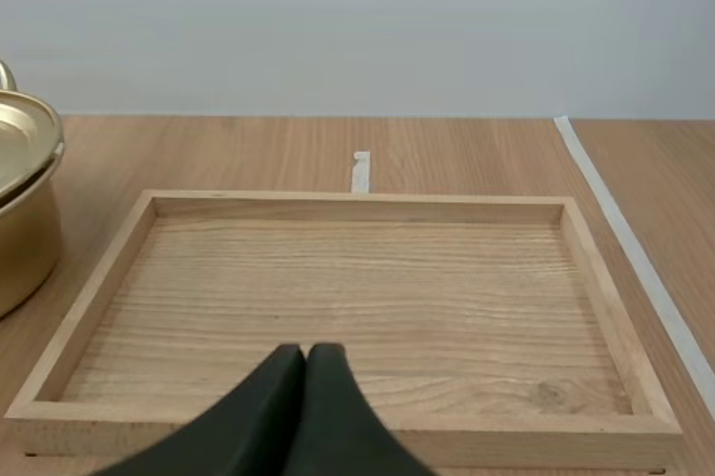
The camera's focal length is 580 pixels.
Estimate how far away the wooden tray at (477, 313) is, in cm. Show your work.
Physical span: about 25.9 cm
Opposite edges: (63, 323), (635, 334)
Apparent span = sqrt((635 - 63)^2 + (334 - 323)^2) = 572 px
Depth = focal length * physical span / apparent span = 580 * 25.9 / 572 = 26.3 cm
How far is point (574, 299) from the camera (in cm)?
29.7
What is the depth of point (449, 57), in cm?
44.9
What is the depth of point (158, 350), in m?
0.269
